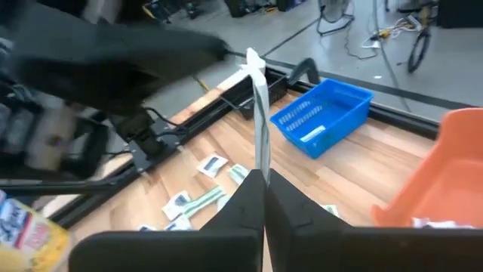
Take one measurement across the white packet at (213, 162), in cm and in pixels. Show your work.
Actual size ≈ 5.1 cm
Edges: (204, 174), (219, 155)
Size in the image = √((219 - 204)² + (174 - 155)²) = 24 px
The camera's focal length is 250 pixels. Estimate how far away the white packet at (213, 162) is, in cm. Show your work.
Distance = focal length × actual size / size in the image = 250 × 5.1 / 24 = 53.1 cm
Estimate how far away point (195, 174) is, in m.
0.529
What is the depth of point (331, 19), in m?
2.729
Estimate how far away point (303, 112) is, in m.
0.494
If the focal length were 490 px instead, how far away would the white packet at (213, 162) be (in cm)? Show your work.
Distance = focal length × actual size / size in the image = 490 × 5.1 / 24 = 104.1 cm
